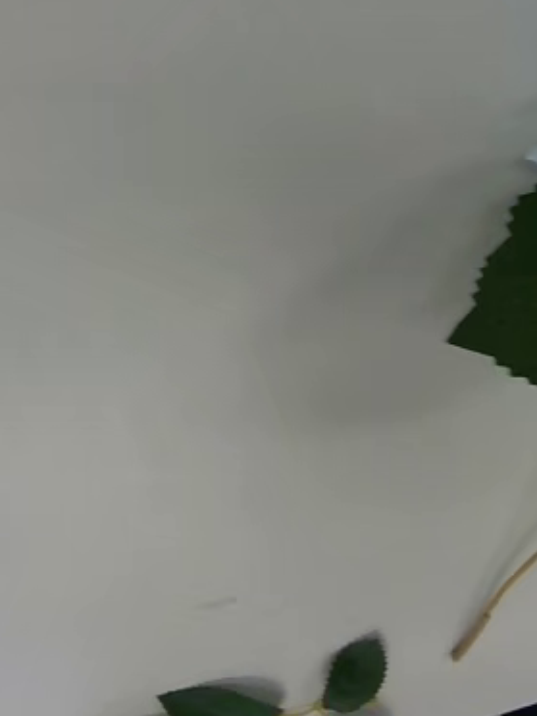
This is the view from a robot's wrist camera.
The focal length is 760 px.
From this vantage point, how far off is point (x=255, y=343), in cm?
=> 24.6 centimeters.
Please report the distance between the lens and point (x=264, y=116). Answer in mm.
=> 205 millimeters.
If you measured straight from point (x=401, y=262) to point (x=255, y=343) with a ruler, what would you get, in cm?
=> 5.4 centimeters.
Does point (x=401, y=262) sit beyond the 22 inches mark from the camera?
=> No.
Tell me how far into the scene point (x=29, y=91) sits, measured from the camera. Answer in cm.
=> 19.3 centimeters.
